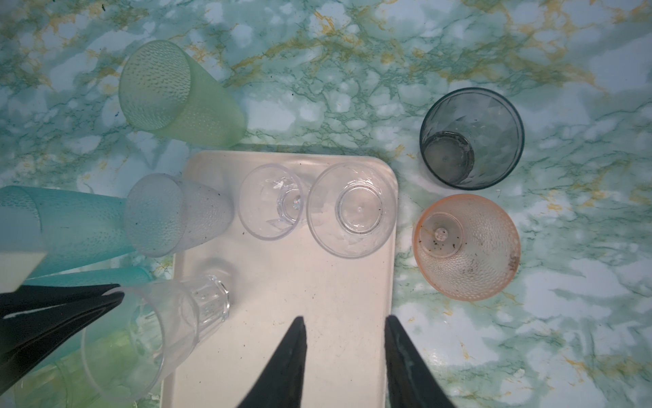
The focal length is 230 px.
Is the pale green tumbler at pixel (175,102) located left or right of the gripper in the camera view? left
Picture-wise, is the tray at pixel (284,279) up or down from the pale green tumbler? down
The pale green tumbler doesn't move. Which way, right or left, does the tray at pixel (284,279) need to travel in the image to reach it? left
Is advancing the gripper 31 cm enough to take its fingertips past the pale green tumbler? Yes.
